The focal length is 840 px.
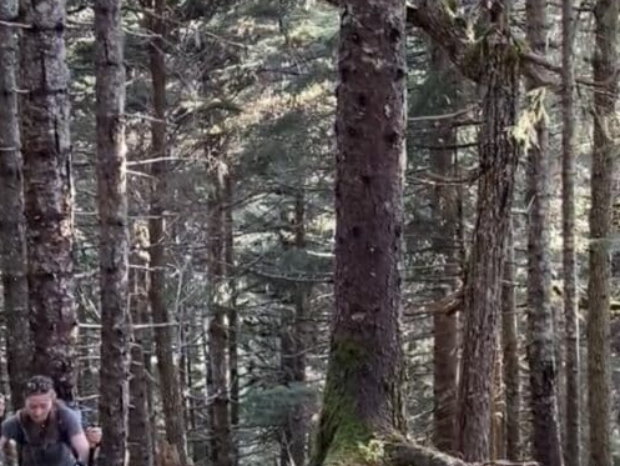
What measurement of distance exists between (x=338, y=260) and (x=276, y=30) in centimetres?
1169

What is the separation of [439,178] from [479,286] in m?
3.60

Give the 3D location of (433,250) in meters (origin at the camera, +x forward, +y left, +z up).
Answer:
(13.64, -2.01, -0.28)

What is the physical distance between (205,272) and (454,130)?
20.2 ft

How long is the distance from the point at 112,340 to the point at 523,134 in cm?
499

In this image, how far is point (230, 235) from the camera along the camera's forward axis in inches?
667

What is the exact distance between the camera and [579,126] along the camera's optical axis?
13.6 meters

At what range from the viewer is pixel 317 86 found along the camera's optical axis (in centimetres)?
1519

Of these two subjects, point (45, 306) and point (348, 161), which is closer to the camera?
point (348, 161)

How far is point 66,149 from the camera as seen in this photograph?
760 cm

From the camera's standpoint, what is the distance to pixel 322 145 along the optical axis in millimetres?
14834

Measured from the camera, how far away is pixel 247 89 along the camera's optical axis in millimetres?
16221

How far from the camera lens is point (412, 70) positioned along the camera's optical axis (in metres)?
14.2

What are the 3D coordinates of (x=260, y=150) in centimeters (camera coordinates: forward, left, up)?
(1470, 87, 144)

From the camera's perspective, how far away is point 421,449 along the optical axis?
16.9 feet

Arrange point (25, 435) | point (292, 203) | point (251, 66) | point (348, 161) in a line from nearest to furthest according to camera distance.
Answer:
point (348, 161)
point (25, 435)
point (251, 66)
point (292, 203)

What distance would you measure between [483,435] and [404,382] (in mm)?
2321

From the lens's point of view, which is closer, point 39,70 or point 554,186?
point 39,70

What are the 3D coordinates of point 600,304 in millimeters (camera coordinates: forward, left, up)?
(10282, -3555, -870)

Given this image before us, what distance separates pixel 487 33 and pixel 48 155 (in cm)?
393

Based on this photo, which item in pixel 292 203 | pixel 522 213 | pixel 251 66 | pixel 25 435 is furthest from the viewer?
pixel 292 203

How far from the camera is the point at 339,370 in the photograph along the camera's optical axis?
5401mm

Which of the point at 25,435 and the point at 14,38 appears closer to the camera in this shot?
the point at 25,435
